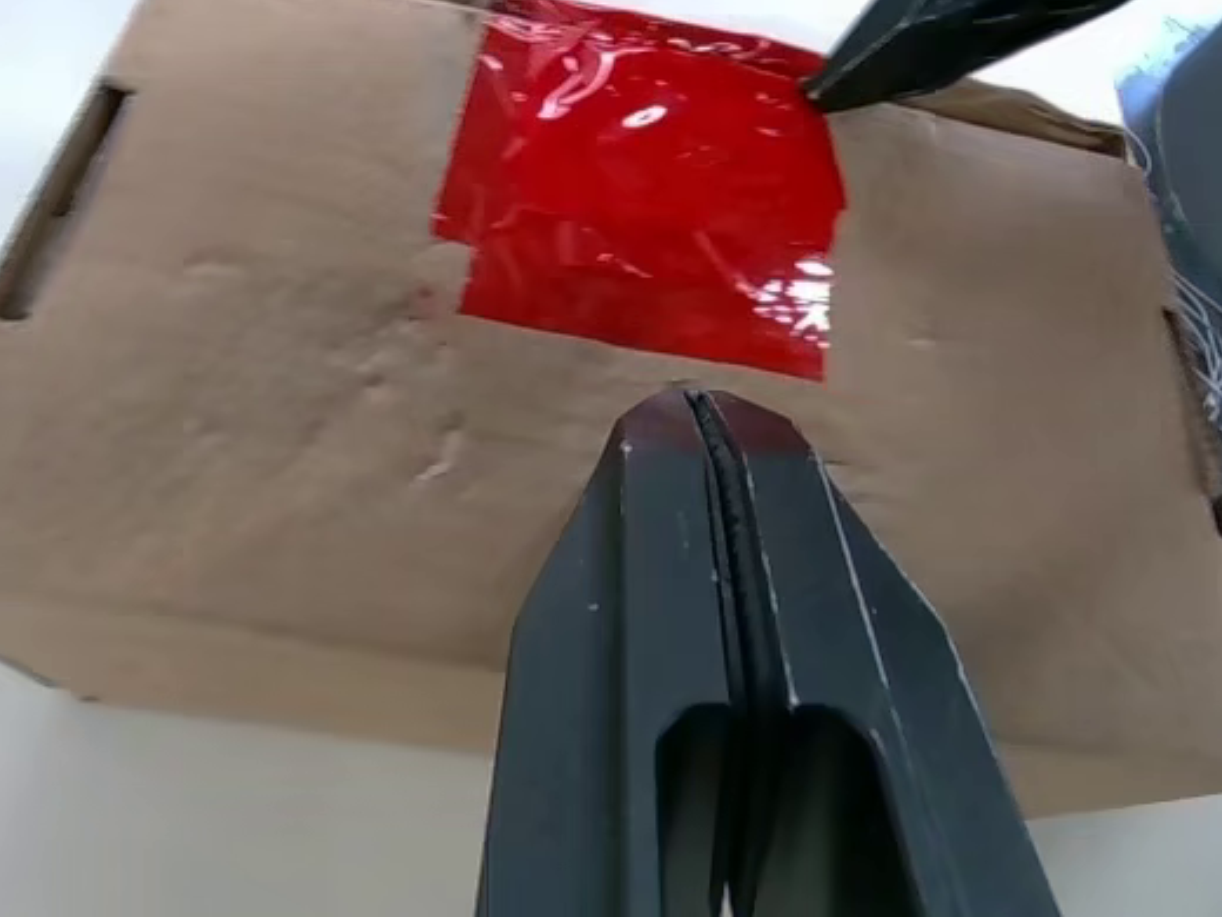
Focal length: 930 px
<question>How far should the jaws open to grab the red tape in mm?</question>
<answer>Roughly 49mm</answer>
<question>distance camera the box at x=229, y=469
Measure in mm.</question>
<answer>Roughly 89mm</answer>
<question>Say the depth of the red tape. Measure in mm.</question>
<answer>Roughly 116mm</answer>
